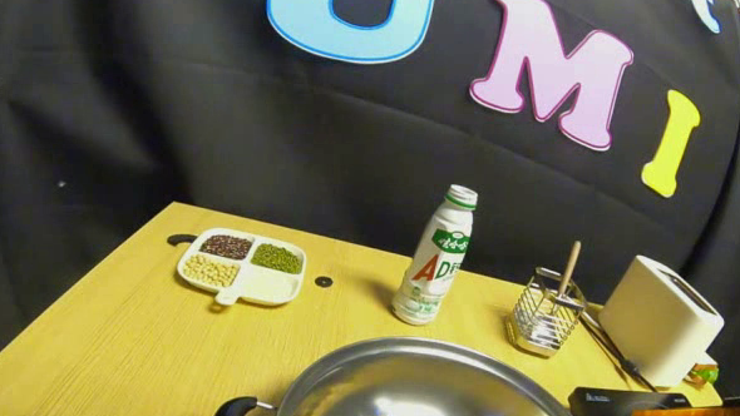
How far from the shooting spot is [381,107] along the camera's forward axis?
0.717 m

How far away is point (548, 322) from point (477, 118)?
43.9 centimetres

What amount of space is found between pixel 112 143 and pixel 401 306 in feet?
1.857

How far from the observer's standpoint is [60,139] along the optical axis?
1.769ft

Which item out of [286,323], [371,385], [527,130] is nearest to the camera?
[371,385]

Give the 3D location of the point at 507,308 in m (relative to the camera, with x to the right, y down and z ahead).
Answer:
(0.238, 0.181, 0.631)

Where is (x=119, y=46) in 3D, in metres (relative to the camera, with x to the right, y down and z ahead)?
(-0.399, -0.337, 0.541)

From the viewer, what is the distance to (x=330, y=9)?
2.068 feet

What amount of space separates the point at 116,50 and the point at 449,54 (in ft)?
1.939

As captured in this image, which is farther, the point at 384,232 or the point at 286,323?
the point at 384,232

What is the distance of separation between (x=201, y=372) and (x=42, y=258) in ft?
1.696

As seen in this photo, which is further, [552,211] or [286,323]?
[552,211]

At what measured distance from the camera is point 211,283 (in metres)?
0.432

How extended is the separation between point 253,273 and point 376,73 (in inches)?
18.05

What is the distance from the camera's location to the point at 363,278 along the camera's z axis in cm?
59.4

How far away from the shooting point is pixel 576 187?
2.675 ft

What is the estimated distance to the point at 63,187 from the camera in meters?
0.567

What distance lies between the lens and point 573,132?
776 mm

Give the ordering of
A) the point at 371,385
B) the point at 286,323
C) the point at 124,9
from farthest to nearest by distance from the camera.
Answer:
the point at 124,9 > the point at 286,323 > the point at 371,385

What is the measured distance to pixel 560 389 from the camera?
448 millimetres

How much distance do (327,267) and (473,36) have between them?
1.830 feet

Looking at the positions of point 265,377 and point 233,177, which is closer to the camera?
point 265,377

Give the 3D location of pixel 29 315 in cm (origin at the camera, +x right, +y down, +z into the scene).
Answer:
(-64.7, 21.9, 53.8)
